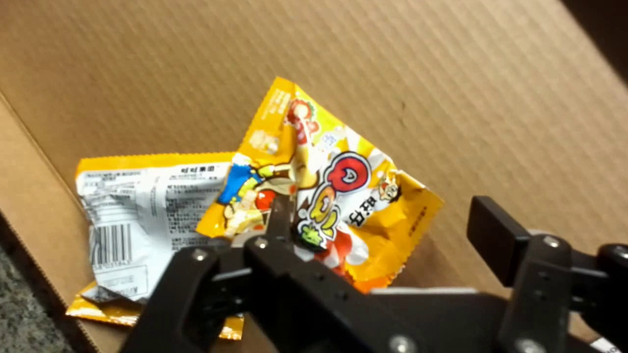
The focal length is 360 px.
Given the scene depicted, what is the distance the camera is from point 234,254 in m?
0.119

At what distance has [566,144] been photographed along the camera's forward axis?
178mm

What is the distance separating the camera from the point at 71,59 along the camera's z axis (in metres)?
0.227

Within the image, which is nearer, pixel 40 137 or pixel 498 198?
pixel 498 198

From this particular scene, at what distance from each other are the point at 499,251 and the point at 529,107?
0.086 m

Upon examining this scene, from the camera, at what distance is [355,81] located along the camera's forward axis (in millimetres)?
195

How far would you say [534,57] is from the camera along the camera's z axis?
17.9cm

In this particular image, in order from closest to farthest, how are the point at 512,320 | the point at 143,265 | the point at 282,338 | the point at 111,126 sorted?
the point at 512,320
the point at 282,338
the point at 143,265
the point at 111,126

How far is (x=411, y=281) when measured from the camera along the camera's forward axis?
0.642 feet

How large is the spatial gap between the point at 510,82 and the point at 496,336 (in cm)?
14.2

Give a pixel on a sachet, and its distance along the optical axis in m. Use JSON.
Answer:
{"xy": [338, 172], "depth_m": 0.173}

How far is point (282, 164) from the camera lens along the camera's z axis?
0.585ft

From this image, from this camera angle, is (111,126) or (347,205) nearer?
(347,205)

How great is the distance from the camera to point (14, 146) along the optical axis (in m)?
0.222

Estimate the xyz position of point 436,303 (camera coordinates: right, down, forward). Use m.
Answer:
(0.031, 0.033, 0.093)

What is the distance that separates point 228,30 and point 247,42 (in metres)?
0.014

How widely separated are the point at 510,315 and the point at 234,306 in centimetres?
7.8

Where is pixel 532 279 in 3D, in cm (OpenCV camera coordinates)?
(5.6, 2.6, 9.3)
